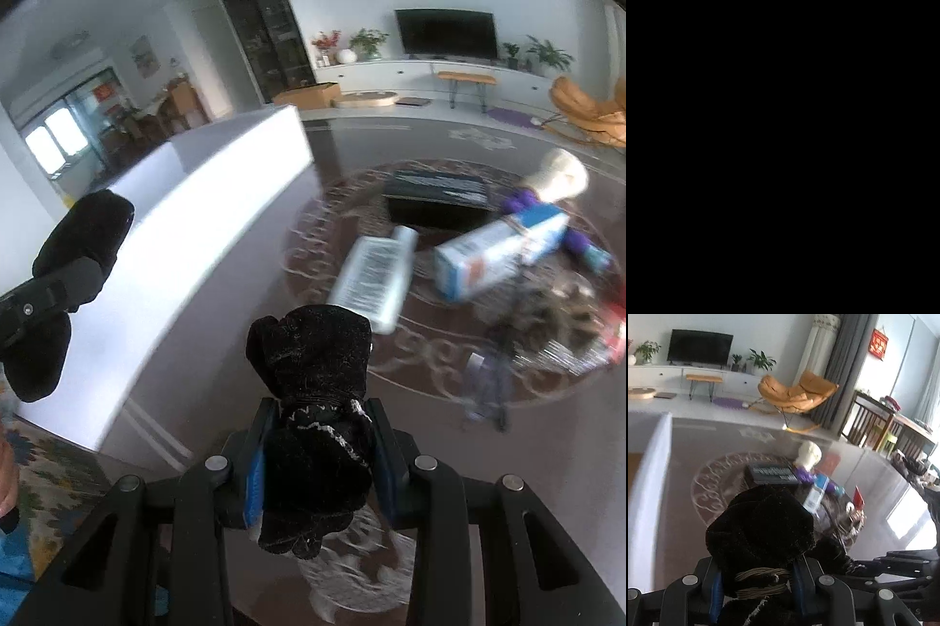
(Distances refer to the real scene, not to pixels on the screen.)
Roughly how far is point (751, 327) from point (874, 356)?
1.82 meters

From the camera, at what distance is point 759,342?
2.57m

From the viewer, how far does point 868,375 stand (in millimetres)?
2631

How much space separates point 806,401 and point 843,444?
1.44m

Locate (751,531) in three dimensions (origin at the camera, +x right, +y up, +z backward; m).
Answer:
(-0.016, -0.030, -0.097)

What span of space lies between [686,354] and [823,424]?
2.25 metres

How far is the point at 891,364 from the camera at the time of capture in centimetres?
263.2

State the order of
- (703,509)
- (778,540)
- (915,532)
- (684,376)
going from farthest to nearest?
(684,376) > (915,532) > (703,509) > (778,540)

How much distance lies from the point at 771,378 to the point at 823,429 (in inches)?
42.73

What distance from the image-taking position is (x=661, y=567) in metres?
0.21

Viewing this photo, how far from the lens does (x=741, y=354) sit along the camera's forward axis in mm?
2600

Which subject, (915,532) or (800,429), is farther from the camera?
(800,429)

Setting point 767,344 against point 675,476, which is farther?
point 767,344

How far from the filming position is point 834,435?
2803mm

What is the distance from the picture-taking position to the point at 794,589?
0.260 feet

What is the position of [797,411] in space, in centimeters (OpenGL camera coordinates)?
(16.5, 65.0, -221.4)

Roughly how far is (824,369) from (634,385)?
279.3 centimetres

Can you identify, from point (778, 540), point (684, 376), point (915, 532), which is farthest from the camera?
point (684, 376)

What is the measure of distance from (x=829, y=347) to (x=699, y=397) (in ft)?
6.65

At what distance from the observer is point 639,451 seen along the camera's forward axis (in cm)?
37.9

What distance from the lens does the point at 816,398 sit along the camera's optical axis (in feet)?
7.79

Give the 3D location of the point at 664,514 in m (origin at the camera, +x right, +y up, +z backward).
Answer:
(-0.192, -0.070, -0.282)

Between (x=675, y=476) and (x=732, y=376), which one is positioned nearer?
(x=675, y=476)
